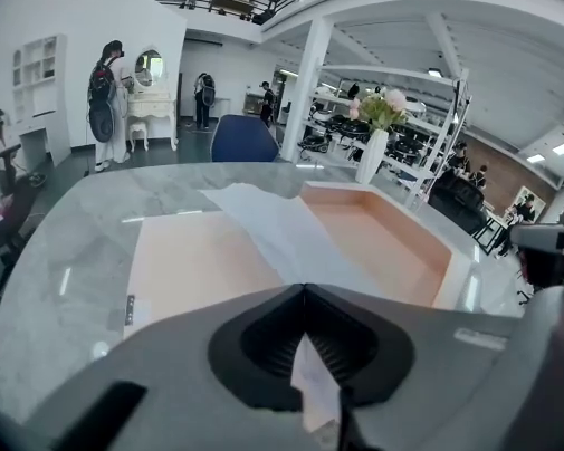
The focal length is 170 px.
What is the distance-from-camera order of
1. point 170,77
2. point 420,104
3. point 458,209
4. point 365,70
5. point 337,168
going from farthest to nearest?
point 170,77, point 365,70, point 420,104, point 458,209, point 337,168

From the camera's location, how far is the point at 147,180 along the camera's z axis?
340 mm

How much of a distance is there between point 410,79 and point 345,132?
2.986ft

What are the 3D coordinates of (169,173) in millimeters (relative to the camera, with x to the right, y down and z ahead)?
(-291, -124, 381)

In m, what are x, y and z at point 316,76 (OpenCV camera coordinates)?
(0.466, -2.207, 1.884)

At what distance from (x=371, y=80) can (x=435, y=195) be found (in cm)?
179.3

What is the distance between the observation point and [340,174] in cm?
61.5

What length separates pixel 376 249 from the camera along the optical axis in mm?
285

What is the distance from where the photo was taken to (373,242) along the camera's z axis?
0.30 m

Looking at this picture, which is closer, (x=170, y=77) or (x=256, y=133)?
(x=256, y=133)

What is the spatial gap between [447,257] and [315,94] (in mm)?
2550

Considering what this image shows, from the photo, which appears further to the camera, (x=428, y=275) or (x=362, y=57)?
(x=362, y=57)

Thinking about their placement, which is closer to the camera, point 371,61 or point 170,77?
point 170,77

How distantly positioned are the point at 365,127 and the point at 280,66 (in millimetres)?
4204

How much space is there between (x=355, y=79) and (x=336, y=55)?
229.4 cm

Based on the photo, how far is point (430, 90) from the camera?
97.8 cm

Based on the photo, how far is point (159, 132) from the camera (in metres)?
2.12

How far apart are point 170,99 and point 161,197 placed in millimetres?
2662

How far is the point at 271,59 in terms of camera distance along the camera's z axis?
11.464ft

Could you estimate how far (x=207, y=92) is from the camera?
9.802 feet

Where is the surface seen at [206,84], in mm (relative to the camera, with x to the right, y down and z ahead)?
(-1825, -3101, 2889)

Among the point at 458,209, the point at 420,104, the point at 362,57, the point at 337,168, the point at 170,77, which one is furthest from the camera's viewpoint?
the point at 362,57

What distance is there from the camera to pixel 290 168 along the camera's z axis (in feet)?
1.84
